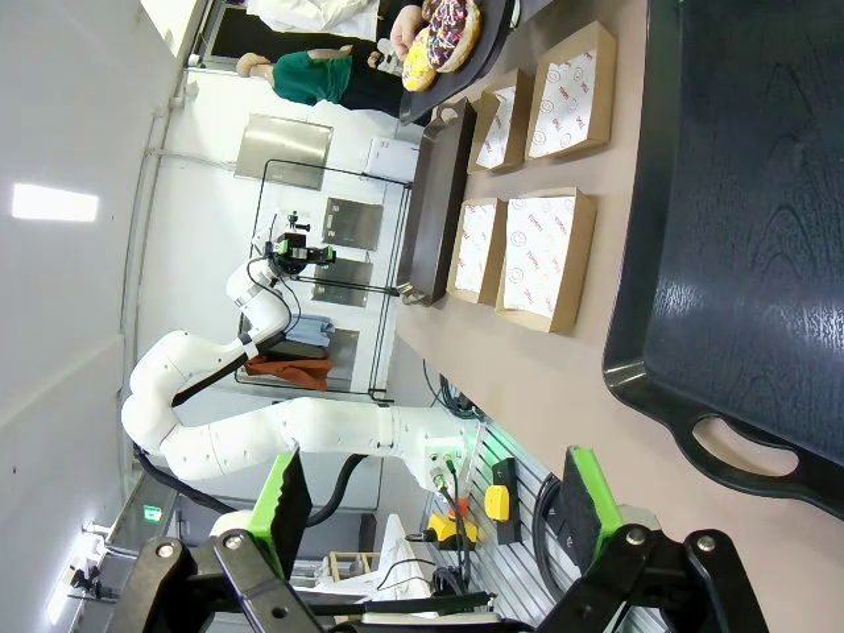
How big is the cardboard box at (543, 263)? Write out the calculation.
Real size: about 15.1 cm
Edge pixels: (534, 329), (554, 189)
Apparent size = sqrt((554 - 534)^2 + (329 - 189)^2) = 141 px
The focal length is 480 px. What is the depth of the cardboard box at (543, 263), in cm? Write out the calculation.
Depth = focal length * real size / apparent size = 480 * 15.1 / 141 = 51.4 cm
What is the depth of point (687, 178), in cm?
31.9
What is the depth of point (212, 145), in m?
3.90
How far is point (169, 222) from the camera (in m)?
3.90
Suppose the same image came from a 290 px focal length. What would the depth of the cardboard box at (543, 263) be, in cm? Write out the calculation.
Depth = focal length * real size / apparent size = 290 * 15.1 / 141 = 31.1 cm
